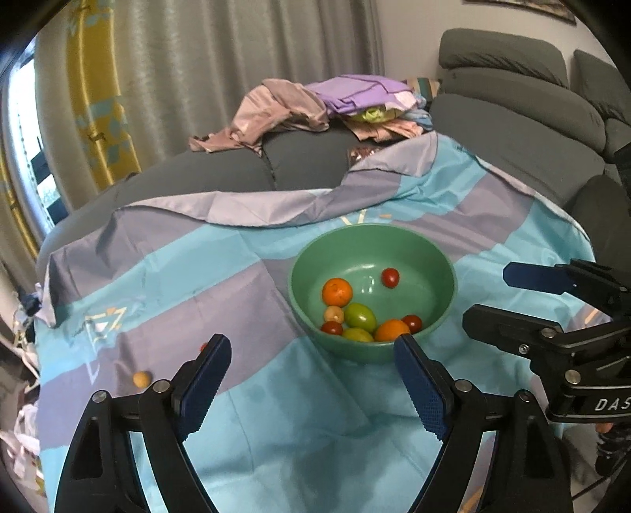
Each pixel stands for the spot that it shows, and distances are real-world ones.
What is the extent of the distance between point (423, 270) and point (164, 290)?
0.460 meters

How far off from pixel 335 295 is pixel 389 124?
0.585 metres

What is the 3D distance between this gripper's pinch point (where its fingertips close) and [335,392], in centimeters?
13.0

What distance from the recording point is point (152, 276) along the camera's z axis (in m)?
0.451

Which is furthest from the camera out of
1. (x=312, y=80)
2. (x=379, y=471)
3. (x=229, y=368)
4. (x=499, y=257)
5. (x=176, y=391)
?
(x=312, y=80)

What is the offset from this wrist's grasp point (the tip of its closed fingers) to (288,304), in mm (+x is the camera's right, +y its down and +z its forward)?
(-34, 10, 186)

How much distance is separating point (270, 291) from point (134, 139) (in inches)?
36.48

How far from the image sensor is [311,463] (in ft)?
0.555

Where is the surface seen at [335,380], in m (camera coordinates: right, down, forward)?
(0.022, 0.115, 0.235)

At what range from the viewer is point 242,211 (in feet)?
1.690

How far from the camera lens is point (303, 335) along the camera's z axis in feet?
0.920

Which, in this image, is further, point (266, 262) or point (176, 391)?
point (266, 262)

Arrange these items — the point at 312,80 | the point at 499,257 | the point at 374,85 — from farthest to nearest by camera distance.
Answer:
the point at 312,80 → the point at 374,85 → the point at 499,257

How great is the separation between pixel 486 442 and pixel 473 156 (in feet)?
2.237

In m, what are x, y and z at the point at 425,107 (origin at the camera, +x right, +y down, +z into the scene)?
(0.425, -0.624, 0.703)

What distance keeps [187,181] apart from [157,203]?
0.092m

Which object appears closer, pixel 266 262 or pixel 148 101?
pixel 266 262

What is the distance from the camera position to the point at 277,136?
0.571 meters

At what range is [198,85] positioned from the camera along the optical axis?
0.670m

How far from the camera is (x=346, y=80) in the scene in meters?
0.566

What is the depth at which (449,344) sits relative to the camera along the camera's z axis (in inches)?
10.32

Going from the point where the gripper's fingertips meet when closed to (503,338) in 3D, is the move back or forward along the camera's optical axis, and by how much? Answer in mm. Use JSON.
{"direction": "back", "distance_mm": 48}

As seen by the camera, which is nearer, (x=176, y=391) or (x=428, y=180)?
(x=176, y=391)

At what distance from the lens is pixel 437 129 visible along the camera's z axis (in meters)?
0.604

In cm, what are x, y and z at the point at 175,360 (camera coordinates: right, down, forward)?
(-20.2, 13.0, 29.3)

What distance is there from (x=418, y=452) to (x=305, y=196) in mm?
518

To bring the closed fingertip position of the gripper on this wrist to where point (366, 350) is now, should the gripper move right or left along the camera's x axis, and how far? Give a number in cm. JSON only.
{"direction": "right", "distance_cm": 4.9}
